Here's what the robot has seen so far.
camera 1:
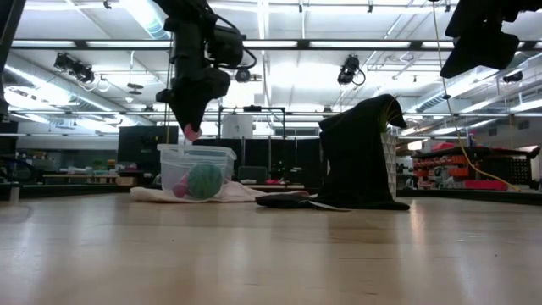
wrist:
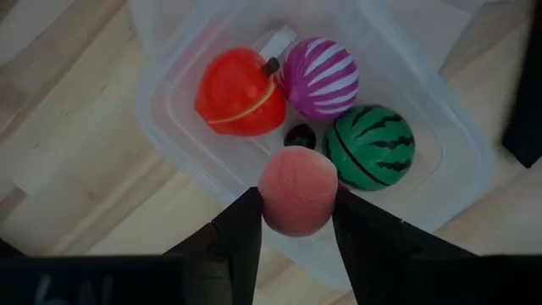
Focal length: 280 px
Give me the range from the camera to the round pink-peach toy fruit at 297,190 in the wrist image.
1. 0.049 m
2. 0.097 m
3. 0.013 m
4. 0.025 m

2.

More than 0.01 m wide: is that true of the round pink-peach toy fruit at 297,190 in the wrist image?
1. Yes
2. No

1.

